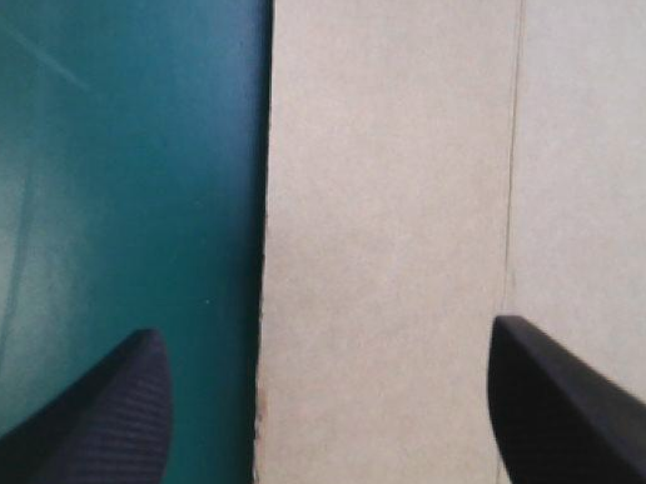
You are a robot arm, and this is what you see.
For the log: distance between the point at [427, 455] and the teal-green cover seen at [90, 124]? -> approx. 18.2 cm
In this image, is the point at [69, 342] over 30 cm away from the camera? -> no
What's the camera's distance to the teal-green cover seen at [90, 124]? -> approx. 22.3 cm
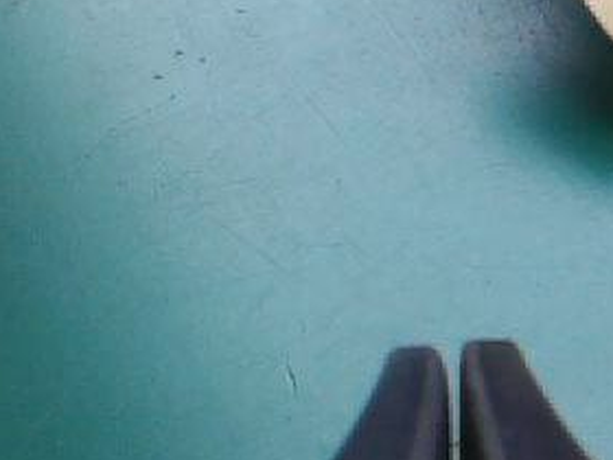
For the log: distance between the point at [476, 349] and the point at [174, 84]? -> approx. 29.8 cm
In this image, is the point at [382, 397] over 24 cm away from the camera? -> no
What's the camera's distance to the point at [476, 349]? -> approx. 11.6 cm
